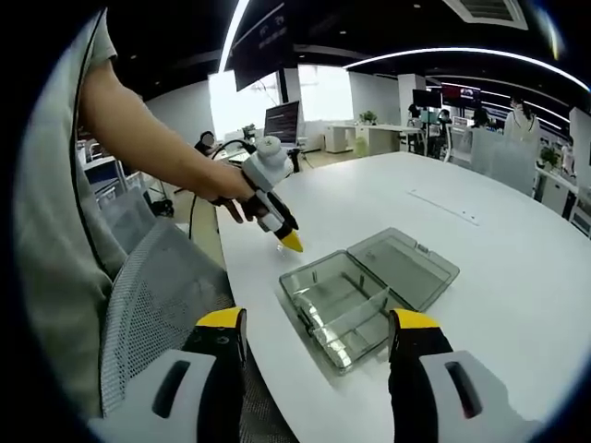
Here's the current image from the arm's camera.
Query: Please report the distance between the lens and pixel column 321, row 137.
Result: Close to 4.80 metres.
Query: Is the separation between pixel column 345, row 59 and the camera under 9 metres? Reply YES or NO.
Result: YES.
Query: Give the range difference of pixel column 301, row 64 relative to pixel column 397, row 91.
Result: My estimate is -1.22 metres.
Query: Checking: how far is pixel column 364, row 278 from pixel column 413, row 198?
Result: About 0.39 metres, straight-line.
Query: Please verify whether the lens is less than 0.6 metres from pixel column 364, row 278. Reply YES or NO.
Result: YES.
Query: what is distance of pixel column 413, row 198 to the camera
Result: Approximately 0.55 metres.
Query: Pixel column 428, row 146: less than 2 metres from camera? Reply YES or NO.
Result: NO.
